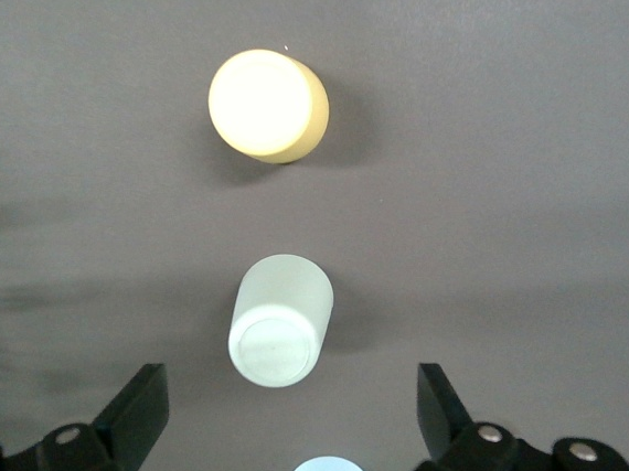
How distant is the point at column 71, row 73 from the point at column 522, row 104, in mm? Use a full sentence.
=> The vector from the point at column 522, row 104 to the point at column 71, row 73 has a length of 330 mm.
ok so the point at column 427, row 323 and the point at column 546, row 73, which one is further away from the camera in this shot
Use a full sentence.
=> Of the point at column 427, row 323 and the point at column 546, row 73, the one sitting further away is the point at column 427, row 323.
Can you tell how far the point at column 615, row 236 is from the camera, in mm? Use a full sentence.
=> The z-distance from the camera to the point at column 615, row 236 is 333 mm.
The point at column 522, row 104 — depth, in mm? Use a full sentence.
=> The image puts the point at column 522, row 104 at a depth of 310 mm.
